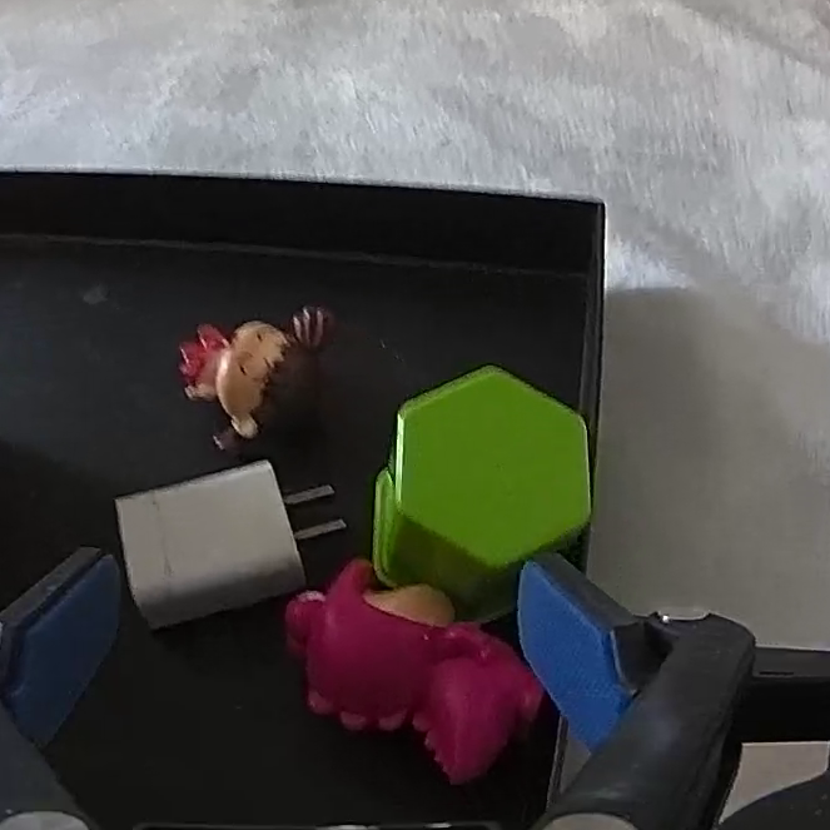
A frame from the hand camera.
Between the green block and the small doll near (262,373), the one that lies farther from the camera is the small doll.
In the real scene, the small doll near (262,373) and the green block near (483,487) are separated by 0.085 metres, point to point.
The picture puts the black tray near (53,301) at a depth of 0.340 metres.
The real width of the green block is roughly 0.045 metres.
